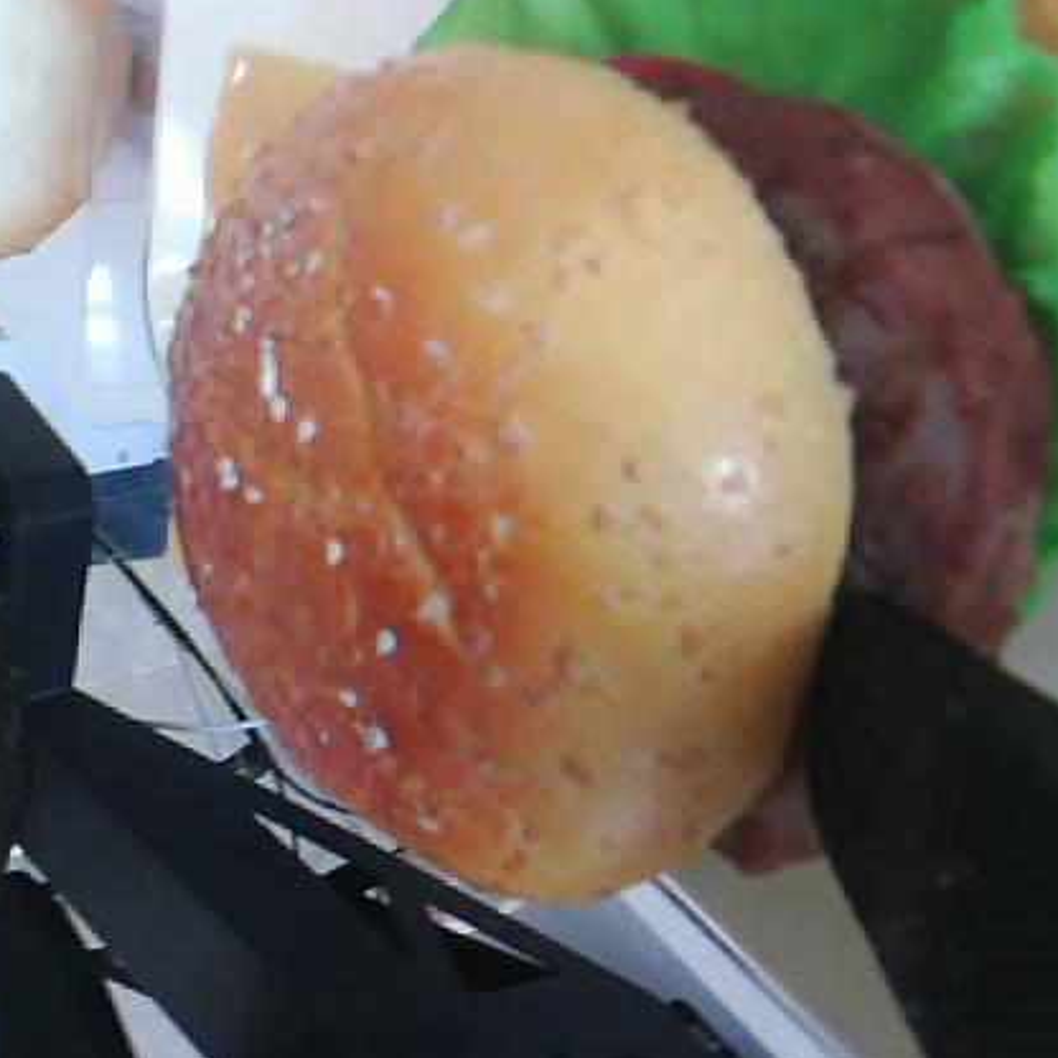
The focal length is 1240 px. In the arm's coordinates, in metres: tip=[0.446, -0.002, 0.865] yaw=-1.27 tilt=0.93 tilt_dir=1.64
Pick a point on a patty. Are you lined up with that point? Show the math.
Patty: at (939, 354)
Going straight down, the gripper lands at: (420, 677)
Error right in the image ≈ 0.027 m
Error up in the image ≈ 0.032 m
Image right, in the arm's axes = (cos(yaw), sin(yaw)) = (cos(-1.27), sin(-1.27)) = (0.296, -0.955)
Image up, in the arm's axes = (-sin(yaw), cos(yaw)) = (0.955, 0.296)
Move = error right · image right + error up · image up = 0.027 · (0.296, -0.955) + 0.032 · (0.955, 0.296) = (0.039, -0.016) m
Goal = tip + move = (0.446, -0.002) + (0.039, -0.016) = (0.485, -0.018) m
Distance to move = √(0.039² + (-0.016)²) = 0.042 m
Lined up (within 0.02 m)? 0.042 ≥ 0.02, so no
